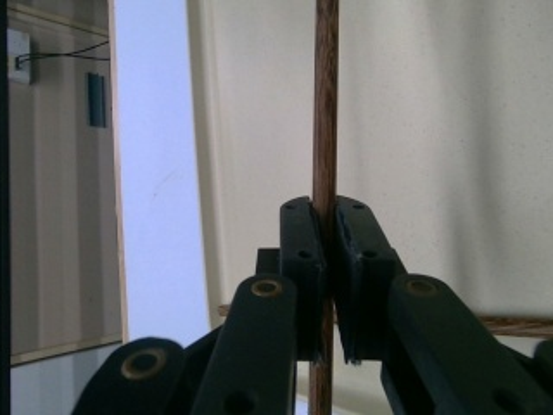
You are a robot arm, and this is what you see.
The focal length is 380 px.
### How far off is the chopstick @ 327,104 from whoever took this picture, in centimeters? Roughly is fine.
9

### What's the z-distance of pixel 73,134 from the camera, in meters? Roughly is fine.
1.38

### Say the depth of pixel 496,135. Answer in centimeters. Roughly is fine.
12

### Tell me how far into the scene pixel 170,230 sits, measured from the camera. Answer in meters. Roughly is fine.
0.33

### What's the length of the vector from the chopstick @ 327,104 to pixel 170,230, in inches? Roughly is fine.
10

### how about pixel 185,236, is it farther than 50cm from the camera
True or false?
False.

